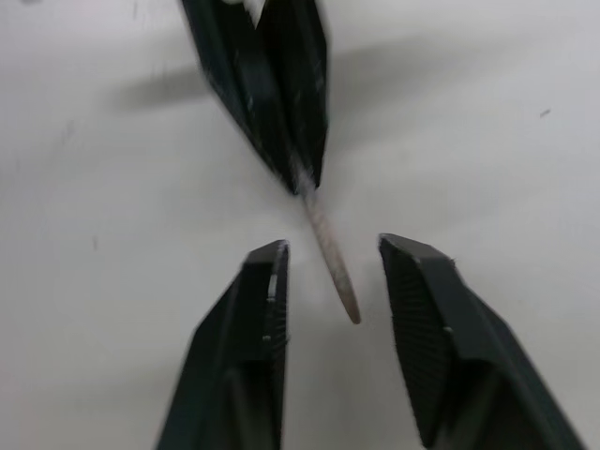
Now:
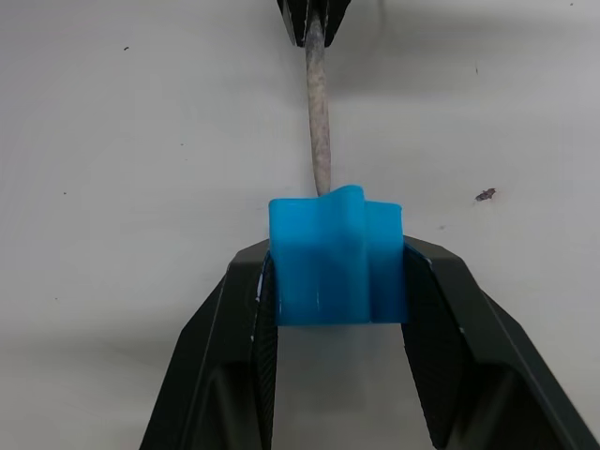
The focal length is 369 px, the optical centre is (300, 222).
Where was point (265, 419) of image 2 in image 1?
on the gripper
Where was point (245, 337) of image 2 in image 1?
on the gripper
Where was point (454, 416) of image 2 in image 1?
on the gripper
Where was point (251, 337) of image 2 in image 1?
on the gripper
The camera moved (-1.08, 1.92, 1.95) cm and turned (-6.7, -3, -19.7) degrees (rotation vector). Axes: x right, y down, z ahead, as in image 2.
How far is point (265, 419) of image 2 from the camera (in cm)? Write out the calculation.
Same point in image 1: it moves with the camera, so can't triangulate
Depth by eye: about 6.5 cm
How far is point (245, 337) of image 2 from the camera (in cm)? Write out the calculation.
Same point in image 1: it moves with the camera, so can't triangulate
Depth by eye: about 6.1 cm
